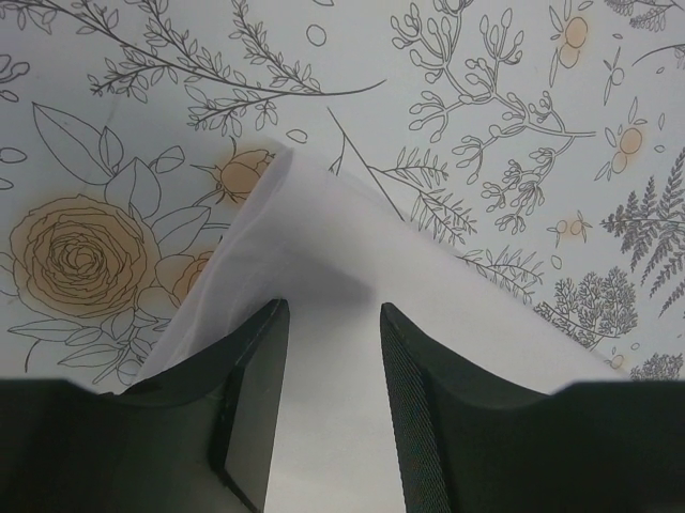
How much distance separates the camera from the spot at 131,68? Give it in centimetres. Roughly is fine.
11 cm
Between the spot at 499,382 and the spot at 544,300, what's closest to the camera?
the spot at 499,382
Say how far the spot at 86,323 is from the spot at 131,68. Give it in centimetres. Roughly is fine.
8 cm
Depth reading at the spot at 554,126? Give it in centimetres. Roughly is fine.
17 cm
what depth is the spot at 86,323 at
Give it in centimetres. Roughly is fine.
13 cm
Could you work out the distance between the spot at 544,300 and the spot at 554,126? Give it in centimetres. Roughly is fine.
8 cm
